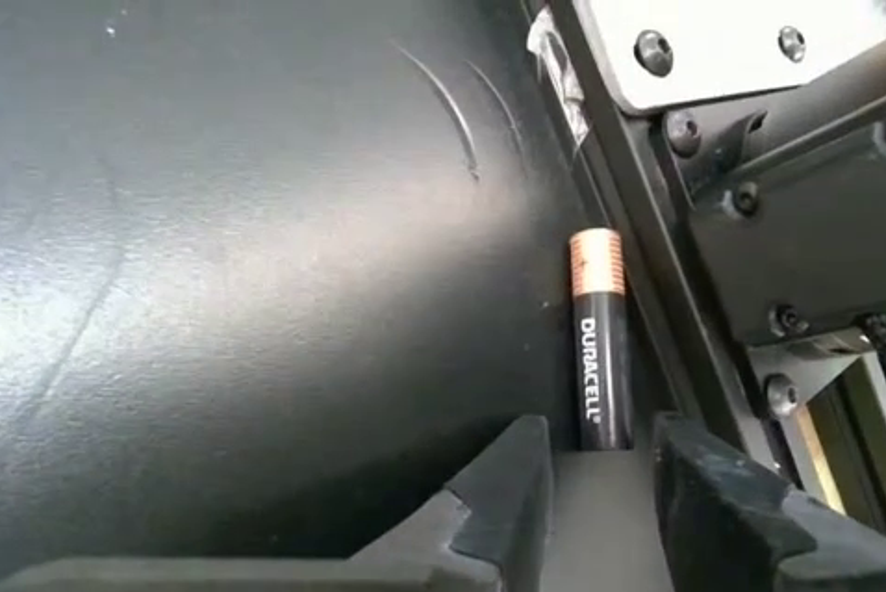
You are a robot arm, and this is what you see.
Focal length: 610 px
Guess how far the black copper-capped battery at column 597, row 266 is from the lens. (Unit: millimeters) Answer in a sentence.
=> The estimated depth of the black copper-capped battery at column 597, row 266 from the camera is 105mm.
